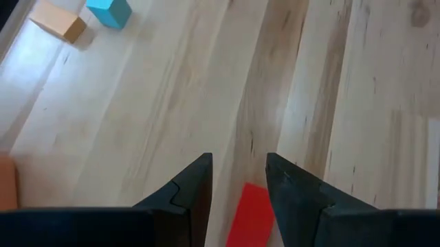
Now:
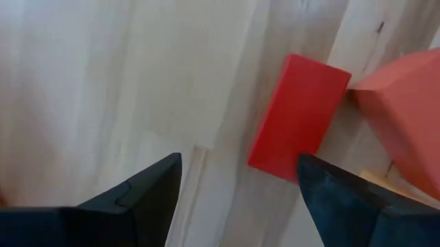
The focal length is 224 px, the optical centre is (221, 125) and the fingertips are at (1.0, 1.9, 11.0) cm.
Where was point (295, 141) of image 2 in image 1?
[250, 244]
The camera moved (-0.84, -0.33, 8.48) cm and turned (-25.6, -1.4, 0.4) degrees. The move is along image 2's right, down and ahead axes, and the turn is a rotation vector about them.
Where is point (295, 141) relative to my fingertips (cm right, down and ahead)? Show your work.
In image 1: (250, 244)
Lens distortion: small
Without the rotation = (250, 244) rotated by (25.6, 1.4, -0.4) degrees = (252, 134)
Shift in x = 252 - 295 = -43 px
Pixels from centre = 252 - 221 = 31 px
Depth = (focal length * move right - pixels from centre * move ahead) / shift = (224 * (-0.84) - 31 * 8.48) / (-43) = (-188.16 - 262.88) / (-43) = -451.04 / (-43) = 10.5 cm
Right of the camera = (x - centre x) * depth / focal length = (295 - 221) * 10.5 / 224 = 3.5 cm
Down from the camera = (y - centre y) * depth / focal length = (141 - 125) * 10.5 / 224 = 0.8 cm
From the fingertips = (right, down, depth) - fingertips = (3.5, 0.8, 10.5) - (1.0, 1.9, 11.0) = (2.5, -1.1, -0.5) cm
Between the fingers? maybe
